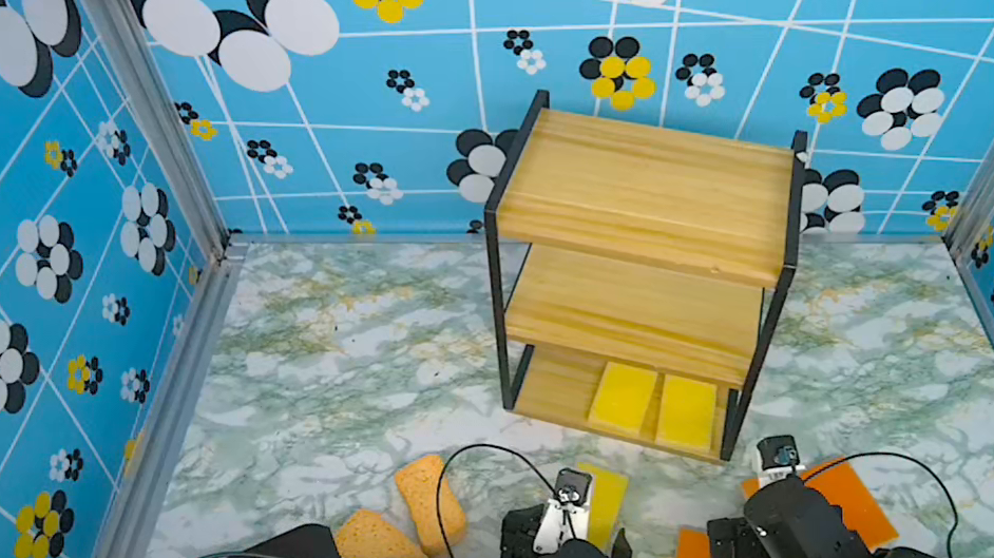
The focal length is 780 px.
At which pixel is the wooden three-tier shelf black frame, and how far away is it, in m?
(614, 242), 0.755 m
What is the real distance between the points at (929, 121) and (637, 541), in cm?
71.7
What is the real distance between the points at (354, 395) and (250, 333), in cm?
19.6
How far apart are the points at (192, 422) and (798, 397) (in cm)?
81.0
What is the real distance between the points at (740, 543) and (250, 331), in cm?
73.9
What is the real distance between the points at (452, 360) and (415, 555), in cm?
28.9
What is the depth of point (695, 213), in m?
0.77
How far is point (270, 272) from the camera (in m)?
1.19
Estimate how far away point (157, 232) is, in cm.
111.7
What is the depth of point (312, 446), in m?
1.00
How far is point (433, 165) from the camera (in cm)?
117.4
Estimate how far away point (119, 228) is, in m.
1.01
